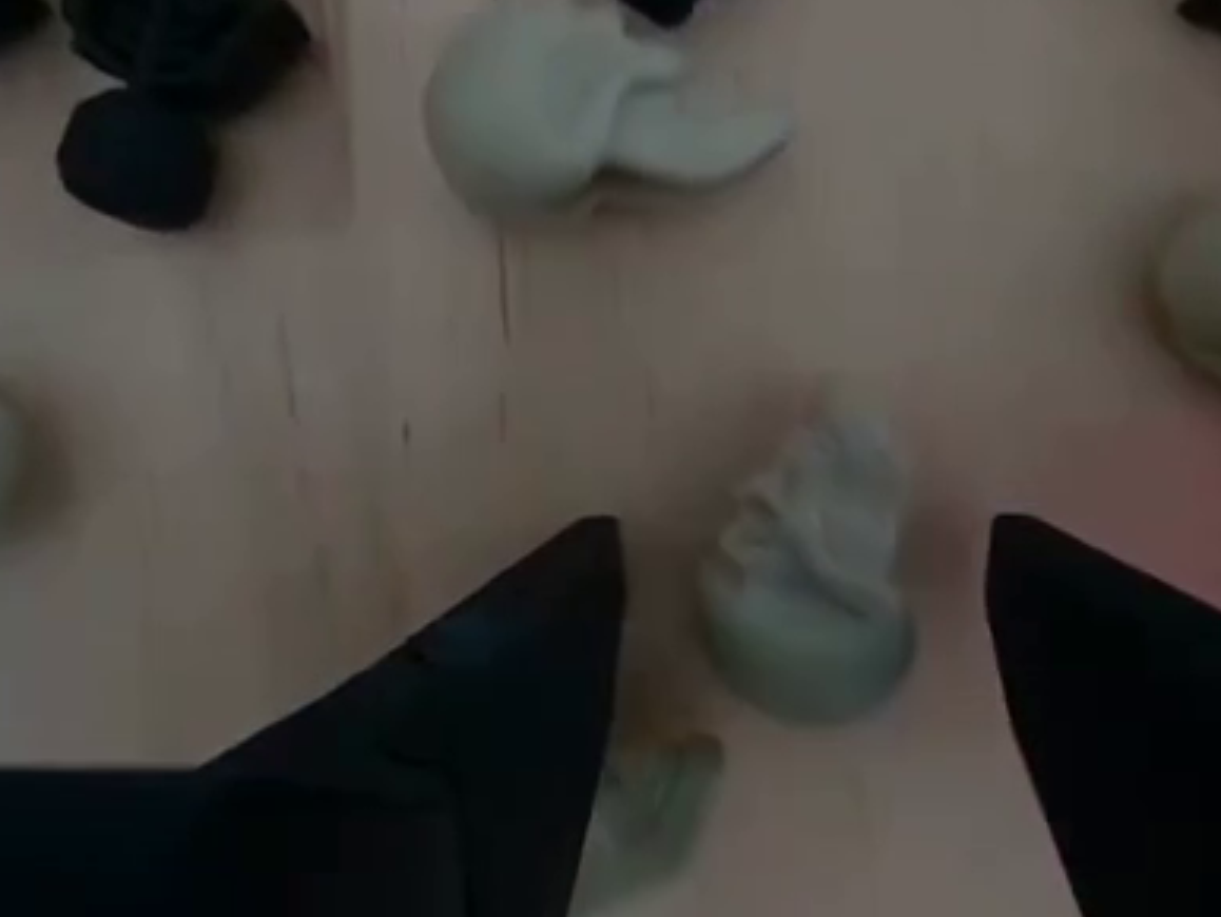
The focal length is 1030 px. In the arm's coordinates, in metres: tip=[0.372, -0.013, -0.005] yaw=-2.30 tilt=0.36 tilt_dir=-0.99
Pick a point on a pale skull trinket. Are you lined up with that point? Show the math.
Pale skull trinket: at (811, 580)
Going straight down, the gripper lands at: (801, 561)
Error right in the image ≈ -0.001 m
Error up in the image ≈ -0.001 m
Image right, in the arm's axes = (cos(yaw), sin(yaw)) = (cos(-2.30), sin(-2.30)) = (-0.666, -0.746)
Image up, in the arm's axes = (-sin(yaw), cos(yaw)) = (0.746, -0.666)
Move = error right × image right + error up × image up = -0.001 × (-0.666, -0.746) + (-0.001) × (0.746, -0.666) = (0.000, 0.001) m
Goal = tip + move = (0.372, -0.013) + (0.000, 0.001) = (0.372, -0.012) m
Length of the move = √(0.000² + 0.001²) = 0.001 m
Lined up (within 0.02 m)? 0.001 < 0.02, so yes
